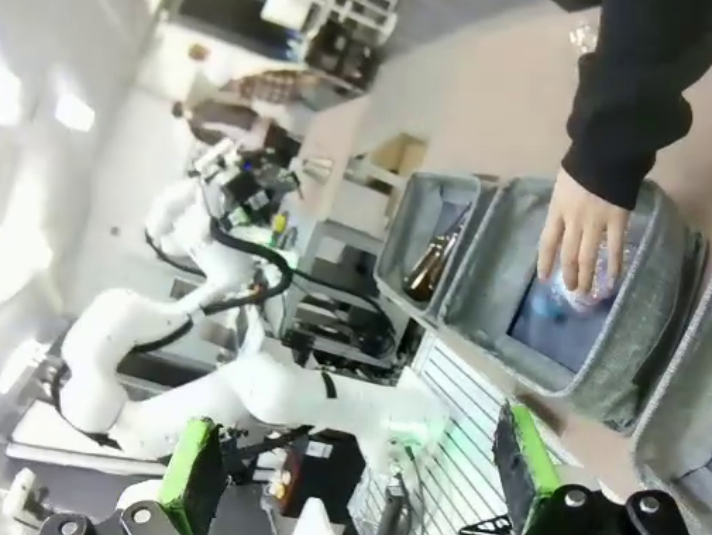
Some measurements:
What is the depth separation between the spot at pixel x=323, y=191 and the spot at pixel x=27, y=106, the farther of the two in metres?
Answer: approx. 0.46 meters
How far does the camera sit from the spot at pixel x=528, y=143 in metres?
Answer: approx. 0.77 meters
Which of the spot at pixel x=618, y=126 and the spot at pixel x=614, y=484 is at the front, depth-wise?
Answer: the spot at pixel x=618, y=126
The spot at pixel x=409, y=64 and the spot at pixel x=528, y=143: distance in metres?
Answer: approx. 3.59 meters
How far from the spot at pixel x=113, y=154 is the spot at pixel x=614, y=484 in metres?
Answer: approx. 5.21 meters
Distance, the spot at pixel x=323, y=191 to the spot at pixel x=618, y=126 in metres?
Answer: approx. 2.08 meters
